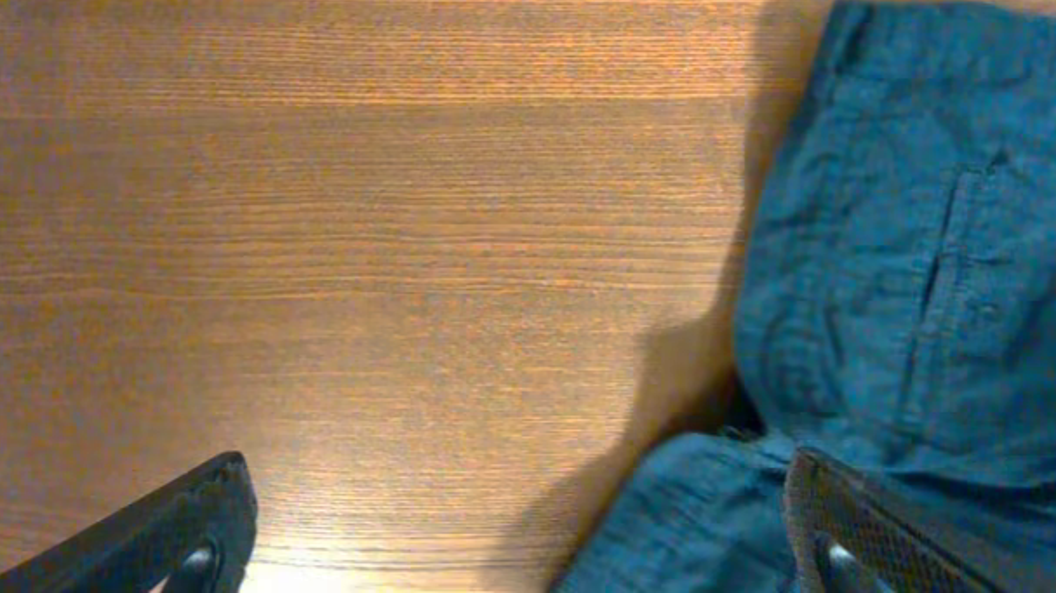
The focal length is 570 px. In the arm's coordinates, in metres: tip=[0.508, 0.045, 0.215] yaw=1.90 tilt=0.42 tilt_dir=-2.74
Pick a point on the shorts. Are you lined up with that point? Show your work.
Shorts: at (907, 315)
Where the gripper would land: (536, 324)
Error right in the picture ≈ 0.202 m
Error up in the picture ≈ 0.008 m
Picture right, in the arm's axes = (cos(yaw), sin(yaw)) = (cos(1.90), sin(1.90)) = (-0.323, 0.946)
Picture up, in the arm's axes = (-sin(yaw), cos(yaw)) = (-0.946, -0.323)
Move = error right · picture right + error up · picture up = 0.202 · (-0.323, 0.946) + 0.008 · (-0.946, -0.323) = (-0.073, 0.189) m
Goal = tip + move = (0.508, 0.045) + (-0.073, 0.189) = (0.435, 0.234) m
Length of the move = √((-0.073)² + 0.189²) = 0.203 m
Lined up (within 0.02 m)? 0.203 ≥ 0.02, so no
